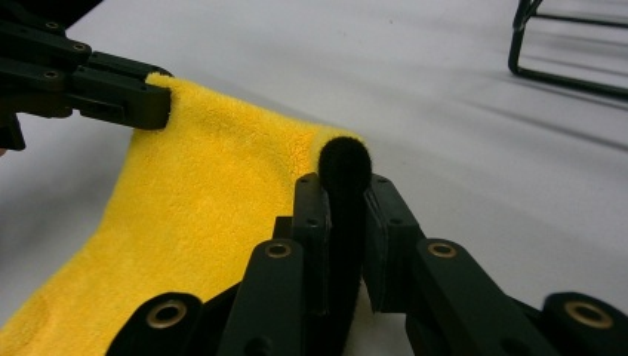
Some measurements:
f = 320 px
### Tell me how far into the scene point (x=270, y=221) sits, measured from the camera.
It's about 138 millimetres away.

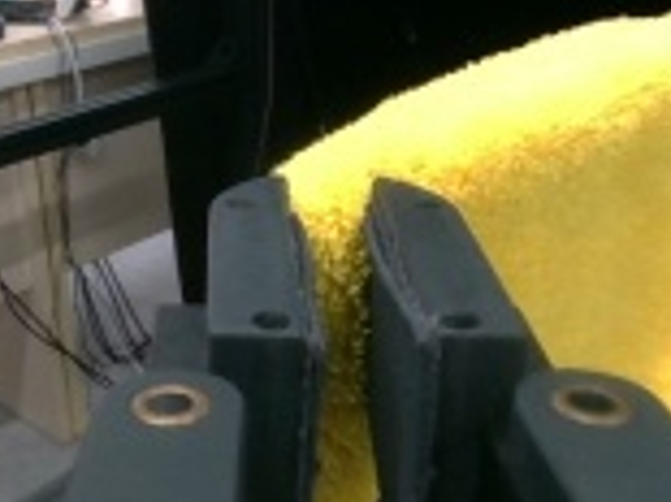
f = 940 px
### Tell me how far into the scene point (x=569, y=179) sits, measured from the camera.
It's about 148 millimetres away.

